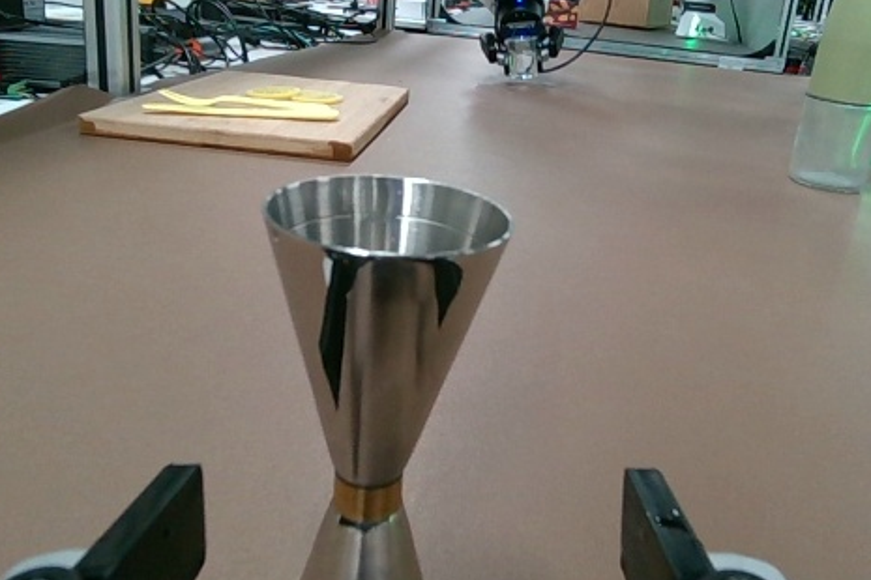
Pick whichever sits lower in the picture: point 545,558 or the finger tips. Point 545,558.
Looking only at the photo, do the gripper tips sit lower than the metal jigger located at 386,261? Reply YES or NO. YES.
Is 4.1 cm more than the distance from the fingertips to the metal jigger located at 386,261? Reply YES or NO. NO.
